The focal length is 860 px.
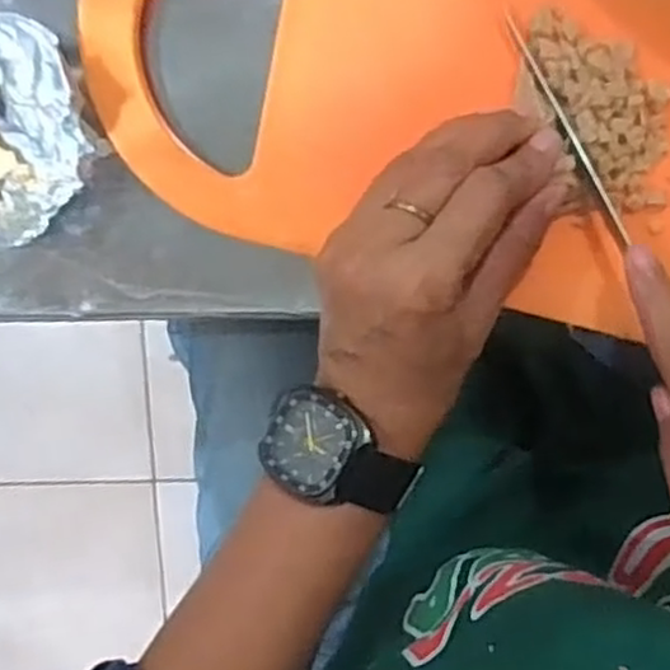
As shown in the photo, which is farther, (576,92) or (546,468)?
(546,468)

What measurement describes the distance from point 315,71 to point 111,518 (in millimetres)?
906

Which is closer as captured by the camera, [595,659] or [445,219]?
[595,659]

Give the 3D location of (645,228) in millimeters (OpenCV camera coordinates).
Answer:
(126, -44, 340)

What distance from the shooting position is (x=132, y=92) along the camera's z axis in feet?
1.20

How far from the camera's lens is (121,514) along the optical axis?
114.4 centimetres

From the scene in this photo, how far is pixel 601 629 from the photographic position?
0.826ft

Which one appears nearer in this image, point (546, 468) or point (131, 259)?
point (131, 259)

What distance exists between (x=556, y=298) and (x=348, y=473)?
0.11 metres

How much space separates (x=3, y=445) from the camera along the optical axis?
45.27 inches

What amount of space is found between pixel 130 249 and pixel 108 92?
6.0 centimetres

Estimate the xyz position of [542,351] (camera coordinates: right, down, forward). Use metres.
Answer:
(0.138, 0.011, 0.563)

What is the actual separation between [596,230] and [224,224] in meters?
0.15

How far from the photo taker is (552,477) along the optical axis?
50.0 centimetres

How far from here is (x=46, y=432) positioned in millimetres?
1147

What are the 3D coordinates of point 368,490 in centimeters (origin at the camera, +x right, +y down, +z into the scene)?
(1.4, 6.1, 33.8)

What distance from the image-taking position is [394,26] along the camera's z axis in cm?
34.0

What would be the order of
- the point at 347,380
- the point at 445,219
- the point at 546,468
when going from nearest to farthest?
1. the point at 445,219
2. the point at 347,380
3. the point at 546,468

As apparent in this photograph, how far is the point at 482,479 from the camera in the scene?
473 mm

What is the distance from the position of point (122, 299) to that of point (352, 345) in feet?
0.39

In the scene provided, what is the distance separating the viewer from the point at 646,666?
0.770ft

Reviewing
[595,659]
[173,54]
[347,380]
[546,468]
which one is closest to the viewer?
[595,659]

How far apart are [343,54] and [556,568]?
0.21m
